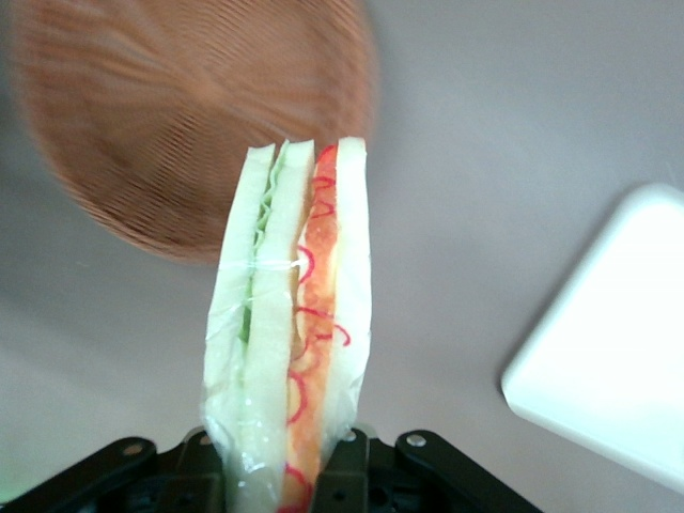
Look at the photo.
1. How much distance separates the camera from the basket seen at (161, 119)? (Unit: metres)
Looks like 0.382 m.
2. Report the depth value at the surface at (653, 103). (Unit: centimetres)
About 36.8 cm from the camera.
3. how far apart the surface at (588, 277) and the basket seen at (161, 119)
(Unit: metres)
Around 0.443 m.
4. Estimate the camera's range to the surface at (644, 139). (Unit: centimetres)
37.7 cm from the camera.
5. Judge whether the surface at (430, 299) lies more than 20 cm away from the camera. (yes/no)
yes
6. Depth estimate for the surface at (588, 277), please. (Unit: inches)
Close to 16.4 in.
